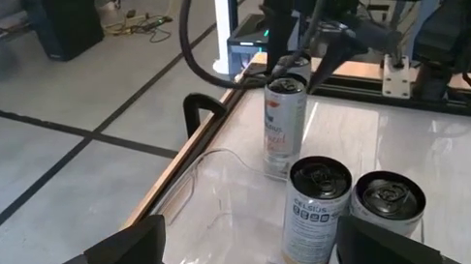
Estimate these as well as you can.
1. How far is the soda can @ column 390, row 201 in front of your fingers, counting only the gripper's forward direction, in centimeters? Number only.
13.5
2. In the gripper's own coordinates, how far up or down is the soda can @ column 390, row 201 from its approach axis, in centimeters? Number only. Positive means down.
5.1
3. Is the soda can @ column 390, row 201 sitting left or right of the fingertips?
right
